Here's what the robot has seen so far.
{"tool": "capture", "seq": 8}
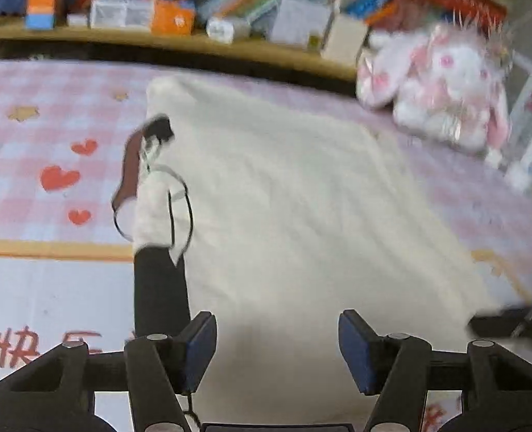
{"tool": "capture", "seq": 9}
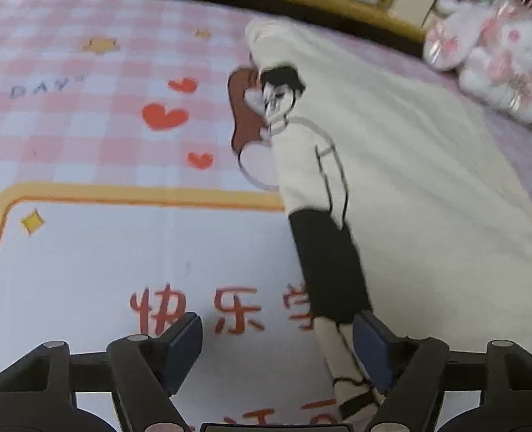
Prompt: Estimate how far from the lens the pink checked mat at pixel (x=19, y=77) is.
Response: 9.9 in

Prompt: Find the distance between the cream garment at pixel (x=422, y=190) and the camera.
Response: 10.1 in

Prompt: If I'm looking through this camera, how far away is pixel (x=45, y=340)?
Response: 5.6 in

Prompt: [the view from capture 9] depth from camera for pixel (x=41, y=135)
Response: 8.6 in

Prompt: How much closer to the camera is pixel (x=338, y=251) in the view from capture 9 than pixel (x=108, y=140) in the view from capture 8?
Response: 4.5 in

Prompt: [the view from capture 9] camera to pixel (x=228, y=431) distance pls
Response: 2.3 in

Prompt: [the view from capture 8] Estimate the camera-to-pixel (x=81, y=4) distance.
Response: 18.0 in

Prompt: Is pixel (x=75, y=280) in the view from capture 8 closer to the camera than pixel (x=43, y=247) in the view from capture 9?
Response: no

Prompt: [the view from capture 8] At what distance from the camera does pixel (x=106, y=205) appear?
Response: 10.3 in

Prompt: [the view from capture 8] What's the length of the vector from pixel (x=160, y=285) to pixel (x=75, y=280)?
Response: 2.2 in

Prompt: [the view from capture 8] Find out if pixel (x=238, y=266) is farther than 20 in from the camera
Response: no

